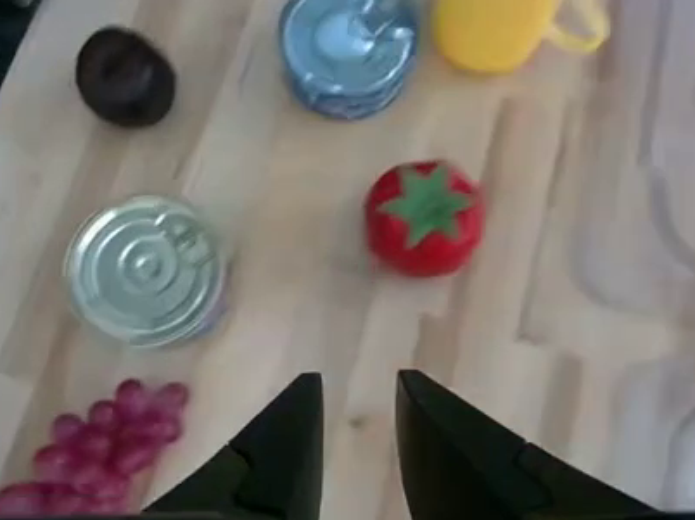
The width of the tin can at x=144, y=268 is 8.3 centimeters.
For the red tomato at x=426, y=206, the width is 6.2 centimeters.
The camera sees the tin can at x=144, y=268 at a depth of 30.2 centimeters.
The real-world distance between the tin can at x=144, y=268 and the red tomato at x=426, y=206 is approximately 15.2 centimeters.
